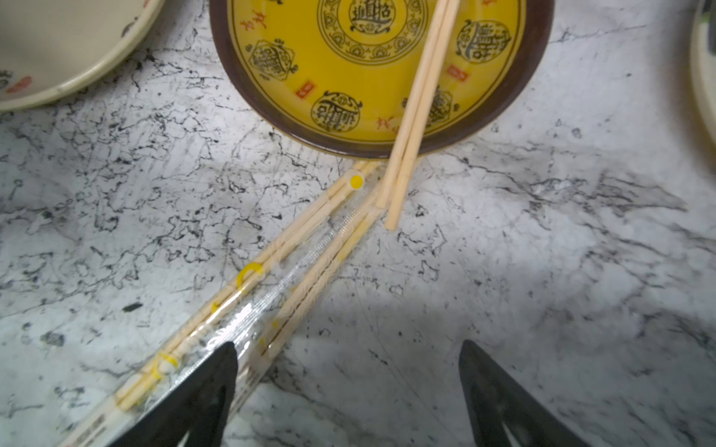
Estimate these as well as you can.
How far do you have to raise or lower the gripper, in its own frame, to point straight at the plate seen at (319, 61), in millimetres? 97 millimetres up.
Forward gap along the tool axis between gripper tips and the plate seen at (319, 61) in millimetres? 84 millimetres.
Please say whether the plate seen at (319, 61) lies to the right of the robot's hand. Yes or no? No.
